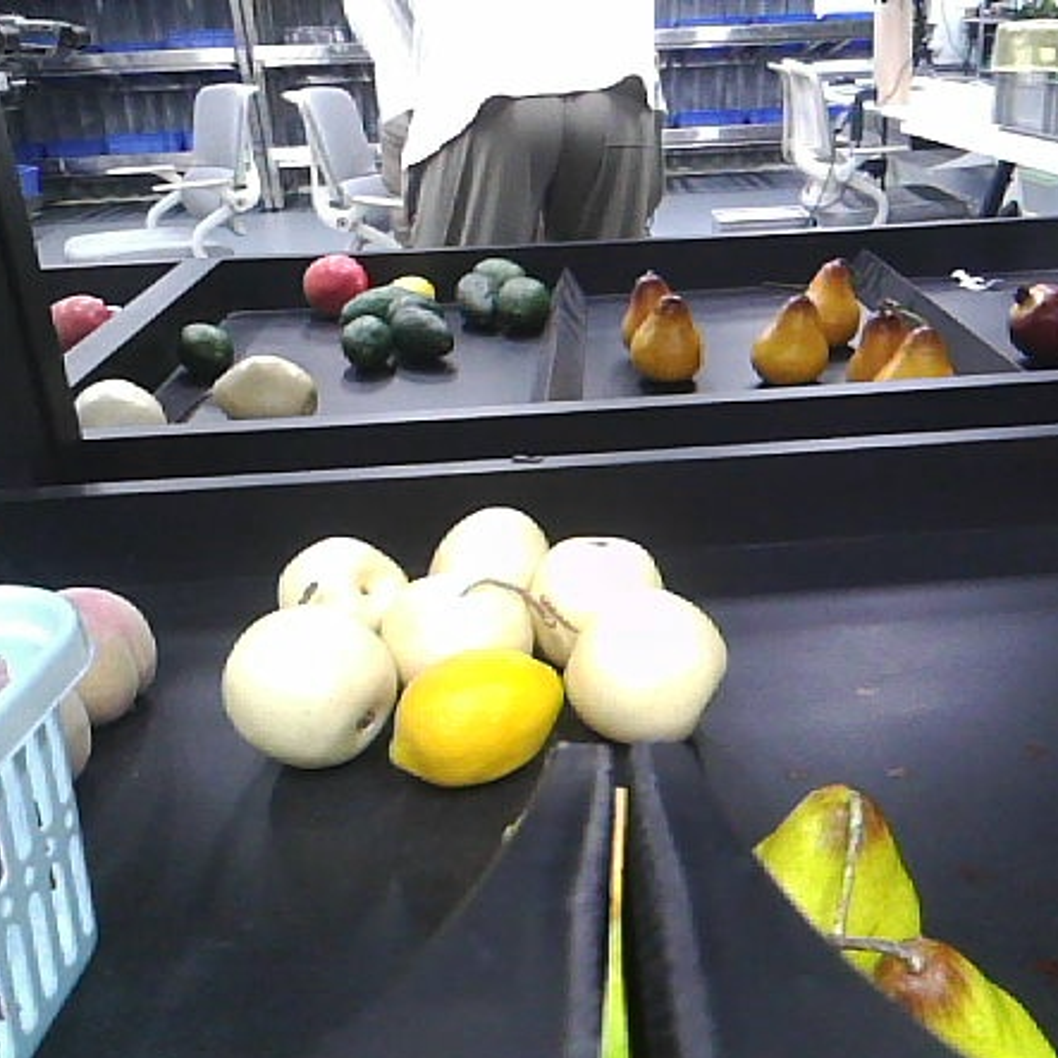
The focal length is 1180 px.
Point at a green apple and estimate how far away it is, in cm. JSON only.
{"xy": [311, 679], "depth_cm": 58.9}
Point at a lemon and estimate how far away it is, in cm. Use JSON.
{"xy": [476, 715], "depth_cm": 57.7}
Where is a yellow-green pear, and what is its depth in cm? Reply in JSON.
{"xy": [837, 858], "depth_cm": 42.6}
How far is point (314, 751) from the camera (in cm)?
60.1
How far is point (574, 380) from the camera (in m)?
1.20
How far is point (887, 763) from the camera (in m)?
0.61
